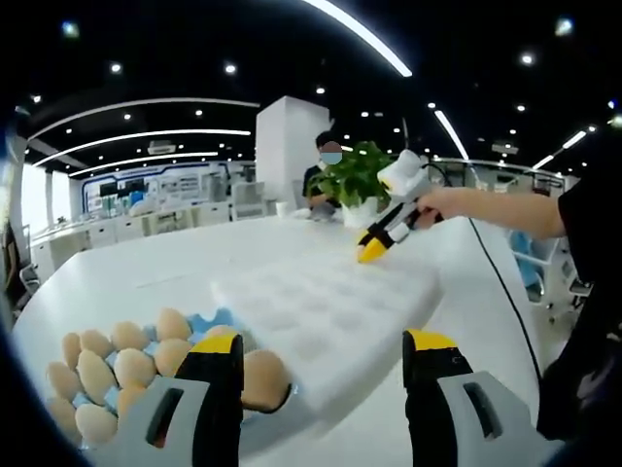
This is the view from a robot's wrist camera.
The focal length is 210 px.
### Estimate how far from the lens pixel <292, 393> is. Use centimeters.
~11 centimeters

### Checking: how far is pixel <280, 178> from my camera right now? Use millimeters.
~3340 millimeters

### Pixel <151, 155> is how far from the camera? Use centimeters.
~415 centimeters

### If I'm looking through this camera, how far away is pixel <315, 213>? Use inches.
~39 inches

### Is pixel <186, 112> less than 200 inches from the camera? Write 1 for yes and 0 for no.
1

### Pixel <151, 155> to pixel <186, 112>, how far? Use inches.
~89 inches

